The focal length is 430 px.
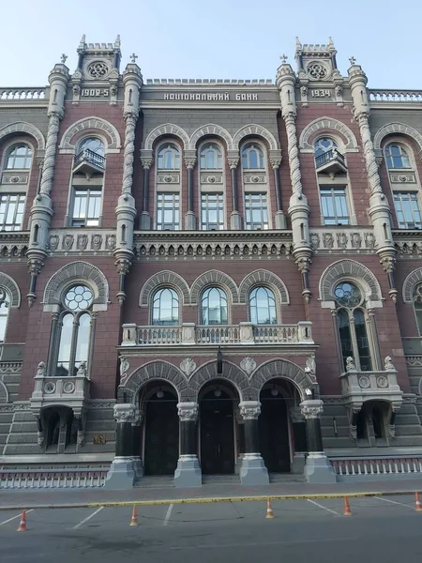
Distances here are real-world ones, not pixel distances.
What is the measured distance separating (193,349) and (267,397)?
5.85 metres

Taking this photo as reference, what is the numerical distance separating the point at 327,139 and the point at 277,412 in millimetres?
18835

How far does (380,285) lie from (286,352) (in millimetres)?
8452

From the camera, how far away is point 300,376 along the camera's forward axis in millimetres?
21203

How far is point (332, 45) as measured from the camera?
32.8 meters

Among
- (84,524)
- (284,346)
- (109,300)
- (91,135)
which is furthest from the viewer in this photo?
(91,135)

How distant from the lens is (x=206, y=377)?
20984mm

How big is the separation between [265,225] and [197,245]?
496 cm

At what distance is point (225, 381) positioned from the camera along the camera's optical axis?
22219mm

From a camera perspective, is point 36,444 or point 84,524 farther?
point 36,444

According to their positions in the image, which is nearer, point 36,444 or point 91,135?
point 36,444

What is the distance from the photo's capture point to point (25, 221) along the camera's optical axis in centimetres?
2788

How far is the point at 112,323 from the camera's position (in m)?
24.8

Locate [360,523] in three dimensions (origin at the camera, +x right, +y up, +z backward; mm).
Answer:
(3925, -6337, -11406)

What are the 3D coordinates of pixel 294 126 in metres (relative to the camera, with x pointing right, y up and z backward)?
(5.74, 10.61, -29.72)

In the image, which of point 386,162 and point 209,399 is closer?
point 209,399

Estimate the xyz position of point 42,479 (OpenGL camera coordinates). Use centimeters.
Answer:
(-771, -905, -1992)

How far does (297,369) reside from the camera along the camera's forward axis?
21.3 meters

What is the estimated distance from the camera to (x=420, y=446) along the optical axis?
74.8 feet

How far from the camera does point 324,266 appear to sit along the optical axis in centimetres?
2628

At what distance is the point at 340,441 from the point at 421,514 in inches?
417

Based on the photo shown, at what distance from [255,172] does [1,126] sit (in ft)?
58.5

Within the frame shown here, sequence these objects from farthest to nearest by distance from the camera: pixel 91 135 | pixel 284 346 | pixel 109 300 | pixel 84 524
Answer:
pixel 91 135, pixel 109 300, pixel 284 346, pixel 84 524
